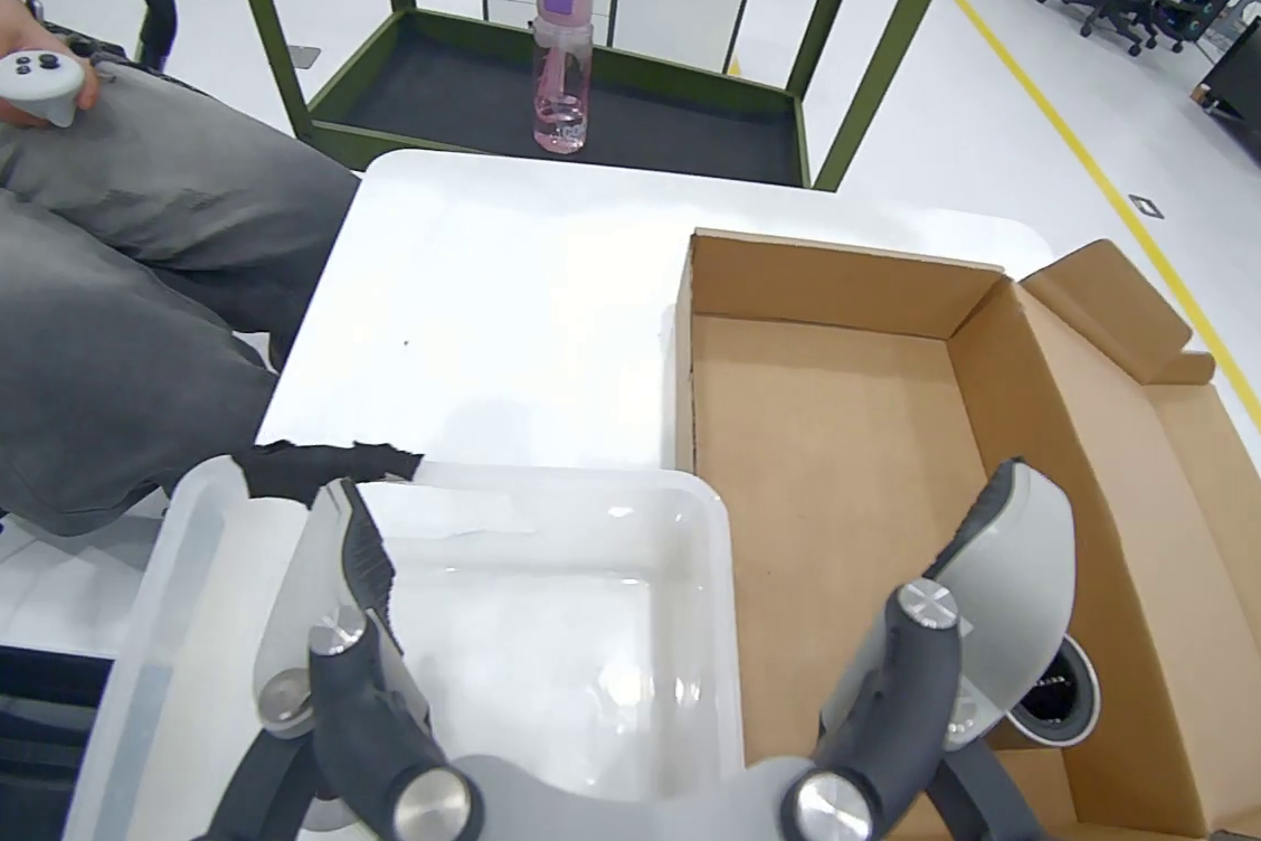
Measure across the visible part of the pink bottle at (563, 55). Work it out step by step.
Real span ≈ 7.3 cm
Edge pixels: (534, 55), (591, 55)
Span in pixels = 591 − 534 = 57 px
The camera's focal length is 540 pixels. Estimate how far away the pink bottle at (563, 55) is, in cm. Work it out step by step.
Distance from the camera = focal length × real span / span in pixels = 540 × 7.3 / 57 = 69.2 cm
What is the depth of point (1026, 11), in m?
2.70
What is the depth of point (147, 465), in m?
0.39
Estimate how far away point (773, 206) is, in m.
0.45
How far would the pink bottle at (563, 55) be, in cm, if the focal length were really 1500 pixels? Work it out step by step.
Distance from the camera = focal length × real span / span in pixels = 1500 × 7.3 / 57 = 192.1 cm
